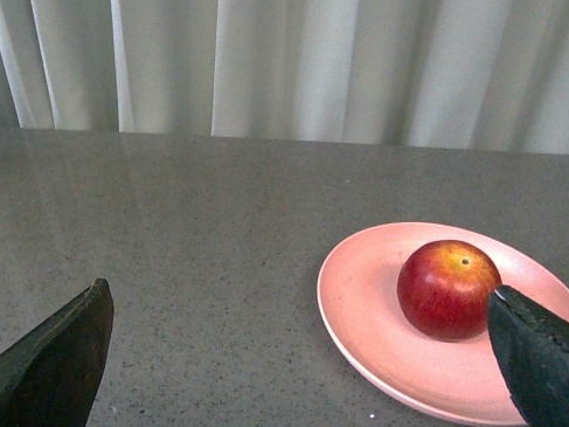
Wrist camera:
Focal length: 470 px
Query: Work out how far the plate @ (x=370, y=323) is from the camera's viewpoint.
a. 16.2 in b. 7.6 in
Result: a.
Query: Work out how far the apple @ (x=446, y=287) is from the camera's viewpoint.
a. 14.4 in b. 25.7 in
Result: a.
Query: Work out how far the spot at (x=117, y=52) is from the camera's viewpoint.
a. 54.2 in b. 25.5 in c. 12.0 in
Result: b.
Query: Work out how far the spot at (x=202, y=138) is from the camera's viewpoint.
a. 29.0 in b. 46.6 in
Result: a.
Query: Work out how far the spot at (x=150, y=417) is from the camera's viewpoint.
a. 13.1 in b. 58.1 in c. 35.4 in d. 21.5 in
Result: a.
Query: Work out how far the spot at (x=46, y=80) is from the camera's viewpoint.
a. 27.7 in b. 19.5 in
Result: a.
